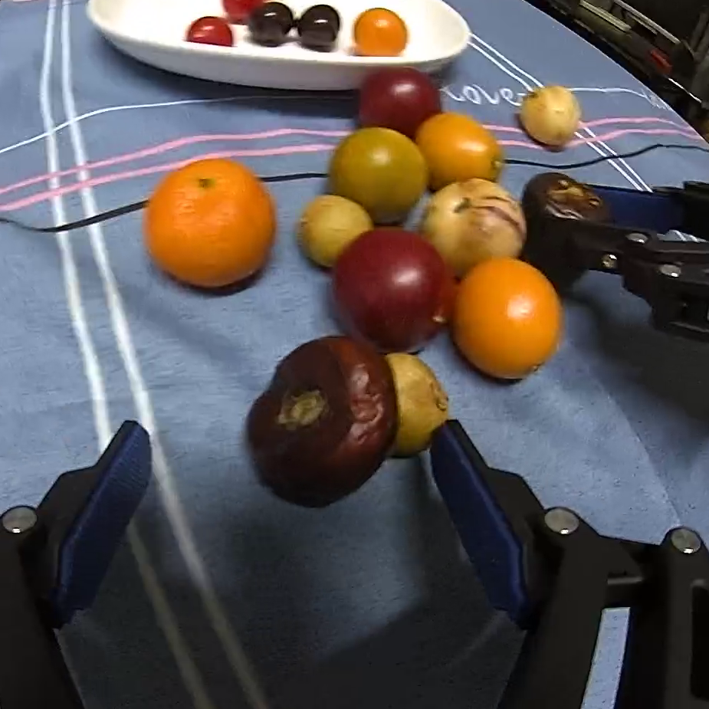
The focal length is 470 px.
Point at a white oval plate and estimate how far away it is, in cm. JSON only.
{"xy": [146, 11], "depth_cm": 27.7}
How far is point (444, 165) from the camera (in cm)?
18.0
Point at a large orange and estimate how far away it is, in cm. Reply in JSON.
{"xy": [210, 218], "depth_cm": 14.1}
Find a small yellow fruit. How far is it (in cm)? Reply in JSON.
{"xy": [329, 222], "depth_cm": 15.7}
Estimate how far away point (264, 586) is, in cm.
10.4
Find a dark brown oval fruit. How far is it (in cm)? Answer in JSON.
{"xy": [320, 430], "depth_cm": 10.4}
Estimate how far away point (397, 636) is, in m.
0.10
